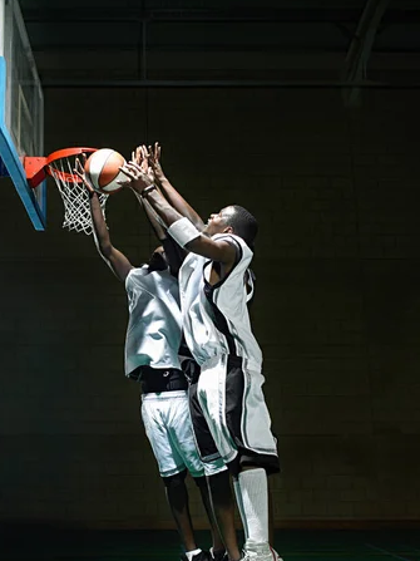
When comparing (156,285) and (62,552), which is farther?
(62,552)

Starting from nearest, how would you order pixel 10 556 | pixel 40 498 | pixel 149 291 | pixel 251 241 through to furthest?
pixel 251 241 < pixel 149 291 < pixel 10 556 < pixel 40 498

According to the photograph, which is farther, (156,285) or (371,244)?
(371,244)

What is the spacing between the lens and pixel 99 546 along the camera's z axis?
26.8 ft

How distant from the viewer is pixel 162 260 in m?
4.81

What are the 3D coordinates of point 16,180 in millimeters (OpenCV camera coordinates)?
(-1281, -666, 4944)

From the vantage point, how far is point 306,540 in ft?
28.5

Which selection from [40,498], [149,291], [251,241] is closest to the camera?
[251,241]

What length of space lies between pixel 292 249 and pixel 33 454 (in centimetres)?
460

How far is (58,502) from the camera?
9.84m

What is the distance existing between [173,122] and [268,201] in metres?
1.85

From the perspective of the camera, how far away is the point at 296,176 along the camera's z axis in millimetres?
11101

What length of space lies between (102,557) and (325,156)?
261 inches

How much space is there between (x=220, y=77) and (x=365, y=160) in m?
2.50

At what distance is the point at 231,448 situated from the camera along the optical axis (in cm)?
357

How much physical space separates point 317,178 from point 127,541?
574cm

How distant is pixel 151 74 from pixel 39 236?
117 inches

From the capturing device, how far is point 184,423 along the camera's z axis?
4.43m

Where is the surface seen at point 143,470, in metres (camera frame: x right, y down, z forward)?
(-0.89, 2.54, 10.03)

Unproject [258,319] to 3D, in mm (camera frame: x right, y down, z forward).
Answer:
(691, 550, 10625)

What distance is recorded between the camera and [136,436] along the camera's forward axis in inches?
399

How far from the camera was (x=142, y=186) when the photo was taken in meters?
3.83

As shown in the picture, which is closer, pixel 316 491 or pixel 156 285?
pixel 156 285
